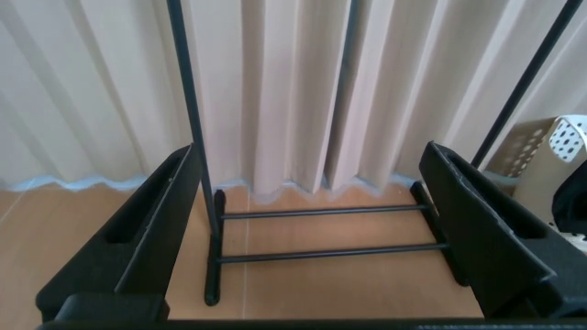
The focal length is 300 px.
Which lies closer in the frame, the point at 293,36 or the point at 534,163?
the point at 293,36

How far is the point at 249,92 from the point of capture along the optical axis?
880 millimetres

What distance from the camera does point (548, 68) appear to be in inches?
34.70

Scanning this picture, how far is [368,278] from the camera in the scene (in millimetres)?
919

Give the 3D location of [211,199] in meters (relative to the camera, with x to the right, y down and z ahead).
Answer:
(-0.225, 0.102, 0.851)

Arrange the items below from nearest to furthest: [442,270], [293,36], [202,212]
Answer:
[293,36]
[442,270]
[202,212]

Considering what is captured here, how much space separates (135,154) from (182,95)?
1.043ft

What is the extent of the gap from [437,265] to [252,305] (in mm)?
591

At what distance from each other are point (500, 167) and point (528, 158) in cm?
9.9

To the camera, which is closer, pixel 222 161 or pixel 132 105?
pixel 132 105

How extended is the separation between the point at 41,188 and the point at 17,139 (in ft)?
0.766

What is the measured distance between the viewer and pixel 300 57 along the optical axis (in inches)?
33.98

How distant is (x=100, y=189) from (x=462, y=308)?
132.1 centimetres

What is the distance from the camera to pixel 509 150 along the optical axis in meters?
1.159

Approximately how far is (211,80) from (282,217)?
524 millimetres

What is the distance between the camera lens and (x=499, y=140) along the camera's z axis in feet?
3.506

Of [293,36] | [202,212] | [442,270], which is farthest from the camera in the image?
[202,212]

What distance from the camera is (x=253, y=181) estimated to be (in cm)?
109.7

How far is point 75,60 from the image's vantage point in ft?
2.673

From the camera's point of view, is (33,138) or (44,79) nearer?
(44,79)

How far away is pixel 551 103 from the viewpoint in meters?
1.006

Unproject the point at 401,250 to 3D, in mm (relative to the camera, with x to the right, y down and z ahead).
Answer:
(359, 287, 983)

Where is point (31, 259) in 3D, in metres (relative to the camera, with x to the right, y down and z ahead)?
(-0.813, 0.304, 0.935)
